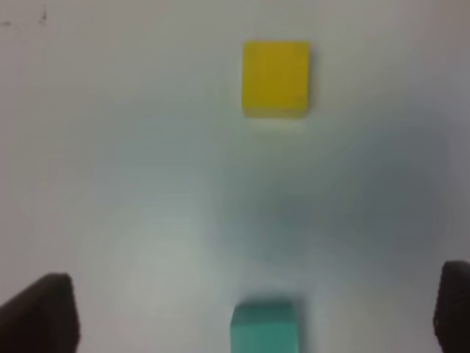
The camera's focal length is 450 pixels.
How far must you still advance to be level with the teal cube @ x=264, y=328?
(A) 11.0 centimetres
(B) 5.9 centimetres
A

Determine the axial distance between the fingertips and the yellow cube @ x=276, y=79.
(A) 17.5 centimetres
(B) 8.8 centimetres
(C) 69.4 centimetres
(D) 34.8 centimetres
A

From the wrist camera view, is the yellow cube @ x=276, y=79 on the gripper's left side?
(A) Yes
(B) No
B

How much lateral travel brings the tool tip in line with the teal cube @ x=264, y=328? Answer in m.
0.017 metres right

